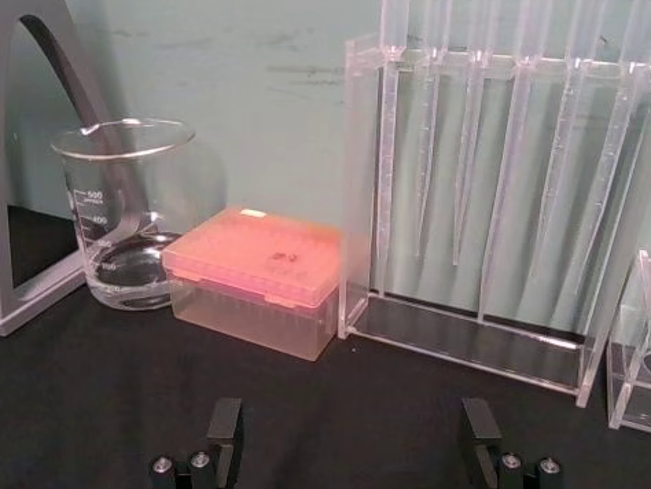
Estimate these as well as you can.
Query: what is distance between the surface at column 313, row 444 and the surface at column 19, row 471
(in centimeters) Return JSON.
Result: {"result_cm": 14.7}
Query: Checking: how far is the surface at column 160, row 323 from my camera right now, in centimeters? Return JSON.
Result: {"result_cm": 37.6}
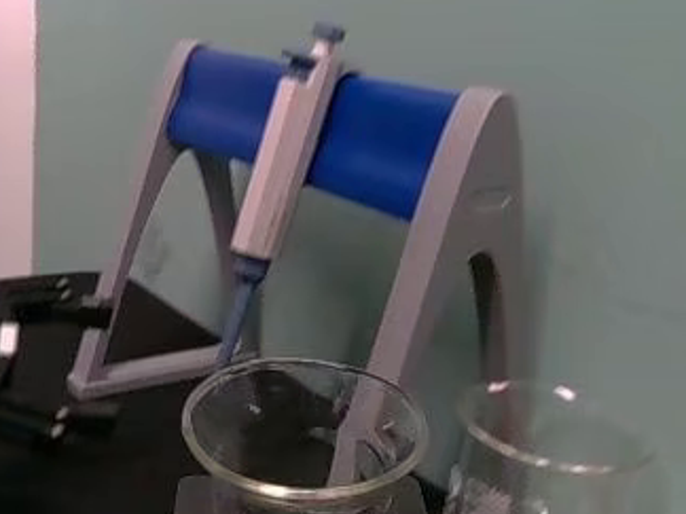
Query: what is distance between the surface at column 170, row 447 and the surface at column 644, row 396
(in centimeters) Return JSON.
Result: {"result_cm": 30.9}
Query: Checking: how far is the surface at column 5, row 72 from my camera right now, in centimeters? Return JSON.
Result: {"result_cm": 104.0}
